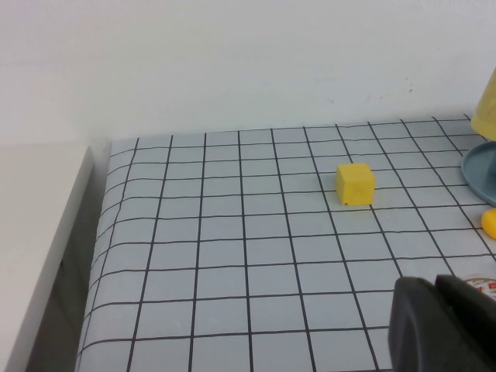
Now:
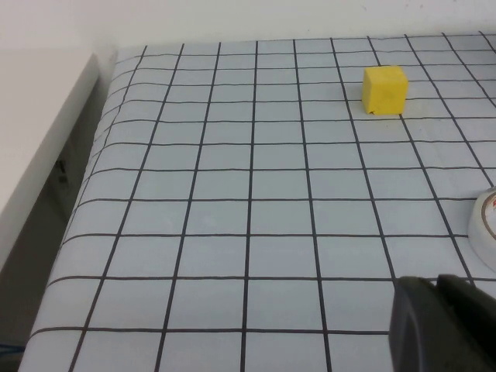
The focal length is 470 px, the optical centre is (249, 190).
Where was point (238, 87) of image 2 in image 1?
[226, 179]
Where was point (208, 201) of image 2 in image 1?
[211, 300]
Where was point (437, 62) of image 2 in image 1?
[398, 150]
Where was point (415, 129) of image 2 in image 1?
[384, 219]
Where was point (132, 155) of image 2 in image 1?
[137, 253]
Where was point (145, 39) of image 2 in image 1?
[137, 131]
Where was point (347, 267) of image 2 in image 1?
[338, 361]
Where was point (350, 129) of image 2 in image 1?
[329, 220]
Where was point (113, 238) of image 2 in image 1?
[129, 342]
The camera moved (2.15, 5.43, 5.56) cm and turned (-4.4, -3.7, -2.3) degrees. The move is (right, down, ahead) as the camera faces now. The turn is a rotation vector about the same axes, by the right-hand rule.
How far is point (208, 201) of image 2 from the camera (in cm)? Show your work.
In image 1: (211, 300)
Lens distortion: small
Corrected for the turn = (211, 300) rotated by (4.4, 3.7, 2.3) degrees = (238, 261)
Parallax in y = 261 - 201 = 60 px
Pixels from centre = 261 - 190 = 71 px
Depth = (focal length * move down - pixels from centre * move ahead) / parallax = (470 * 5.43 - 71 * 5.56) / 60 = (2552.1 - 394.76) / 60 = 2157.34 / 60 = 36.0 cm
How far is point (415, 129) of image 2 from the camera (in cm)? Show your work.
In image 1: (384, 219)
Lens distortion: small
Corrected for the turn = (384, 219) rotated by (4.4, 3.7, 2.3) degrees = (417, 189)
Parallax in y = 189 - 129 = 60 px
Pixels from centre = 189 - 190 = -1 px
Depth = (focal length * move down - pixels from centre * move ahead) / parallax = (470 * 5.43 - (-1) * 5.56) / 60 = (2552.1 - (-5.56)) / 60 = 2557.66 / 60 = 42.6 cm
